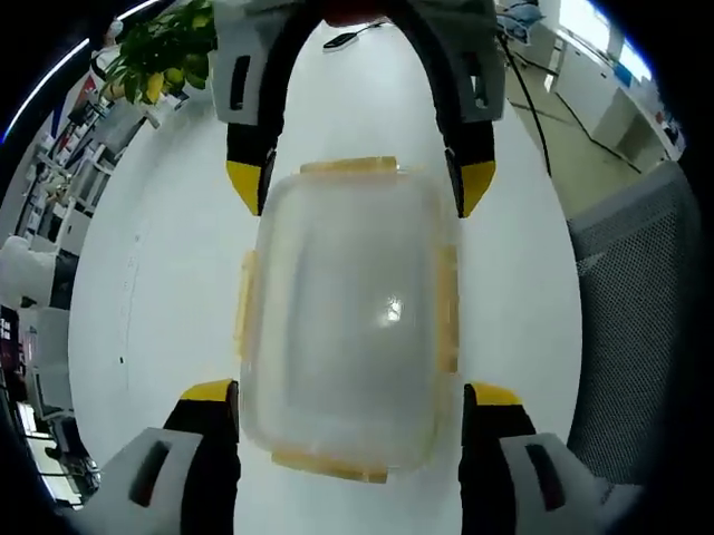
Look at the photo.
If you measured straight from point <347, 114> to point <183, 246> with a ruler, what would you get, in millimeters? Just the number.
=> 265
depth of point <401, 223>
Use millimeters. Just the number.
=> 194
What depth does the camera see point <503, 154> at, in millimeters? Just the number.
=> 200
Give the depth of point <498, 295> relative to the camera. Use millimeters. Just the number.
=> 166
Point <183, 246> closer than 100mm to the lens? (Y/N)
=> N
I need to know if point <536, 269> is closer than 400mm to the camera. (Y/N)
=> Y
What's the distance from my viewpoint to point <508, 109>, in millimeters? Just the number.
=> 220
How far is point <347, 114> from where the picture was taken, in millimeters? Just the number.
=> 249
